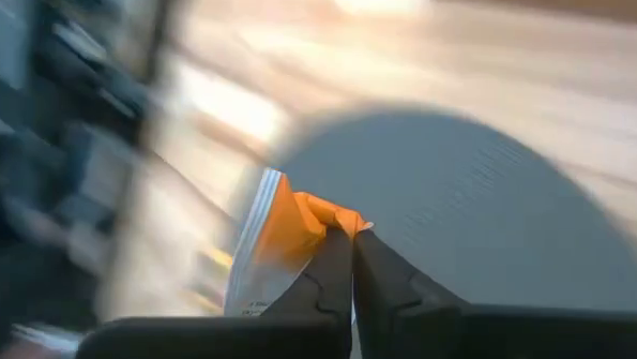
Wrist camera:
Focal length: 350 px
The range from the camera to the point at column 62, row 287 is 587 mm.
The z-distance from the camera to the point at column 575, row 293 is 173 mm.
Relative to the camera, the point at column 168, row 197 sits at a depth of 468 mm.
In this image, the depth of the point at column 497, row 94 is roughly 208 mm.
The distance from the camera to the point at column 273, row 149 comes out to 334 mm.
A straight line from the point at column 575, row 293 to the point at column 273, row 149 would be 251 mm long.
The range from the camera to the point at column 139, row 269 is 511 mm.
